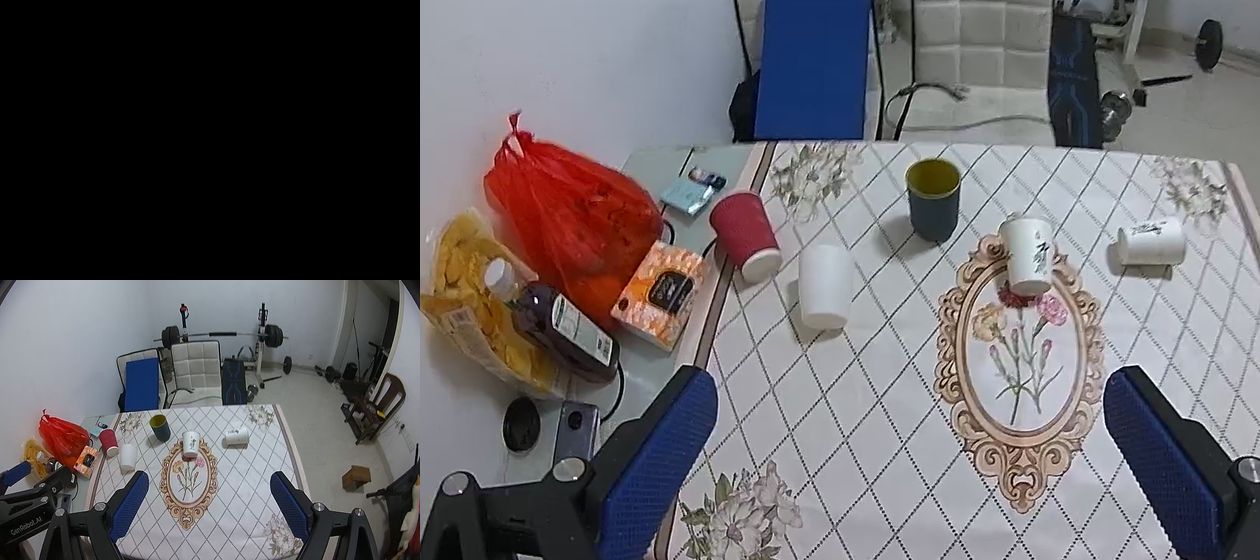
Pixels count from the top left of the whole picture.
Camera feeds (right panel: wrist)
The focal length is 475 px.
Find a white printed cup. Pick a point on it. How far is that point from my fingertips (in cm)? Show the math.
Where the fingertips would meet: pixel (906, 353), depth ≈ 13.1 cm
White printed cup: pixel (1029, 256), depth ≈ 57.1 cm
Ahead = object depth − fingertip depth = 57.1 − 13.1 = 44.0 cm
Right of the fingertips ≈ 15.0 cm
Down from the fingertips ≈ -0.2 cm
Distance = √(ahead² + right² + down²) = √(44.0² + 15.0² + (-0.2)²) = 46.5 cm
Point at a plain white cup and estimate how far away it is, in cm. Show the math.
Location: (825, 286)
Edges: (827, 243), (827, 330)
Size in the image = 330 − 243 = 87 px
True size ≈ 10.6 cm
Depth = focal length × true size / size in the image = 475 × 10.6 / 87 = 57.9 cm
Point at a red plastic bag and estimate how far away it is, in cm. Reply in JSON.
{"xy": [571, 216], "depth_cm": 52.9}
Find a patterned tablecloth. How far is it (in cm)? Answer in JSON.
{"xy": [904, 438], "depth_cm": 49.9}
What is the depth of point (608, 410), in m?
0.521
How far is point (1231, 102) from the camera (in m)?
1.966
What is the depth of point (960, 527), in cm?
43.3
